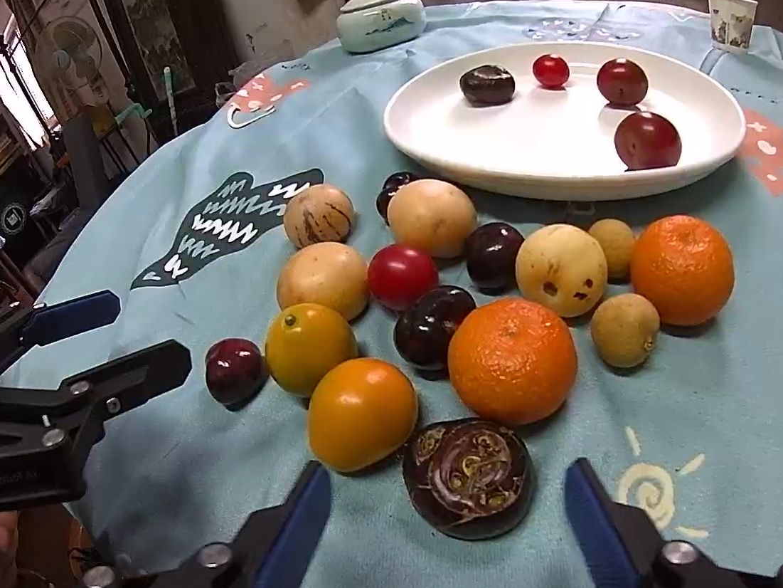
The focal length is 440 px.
(1) Which side of the image centre has room free of the paper cup, right or left?
Solution: Left.
(2) Is it wrong to say the cherry tomato seen at (x=402, y=274) isn't to the right of the paper cup?
Solution: No.
(3) If a photographer sorted just the paper cup and the cherry tomato seen at (x=402, y=274) into near and far layers, would the paper cup go in the background or the foreground?
Solution: The background.
(4) Would the lens need a longer focus distance for the paper cup than for the dark brown patterned fruit seen at (x=469, y=476)?
Solution: Yes.
(5) Plotting raw top-origin pixel (x, y) centers on a standard y-up chart, which point sits nearer the chart's top, the paper cup or the dark brown patterned fruit seen at (x=469, y=476)?
Solution: The dark brown patterned fruit.
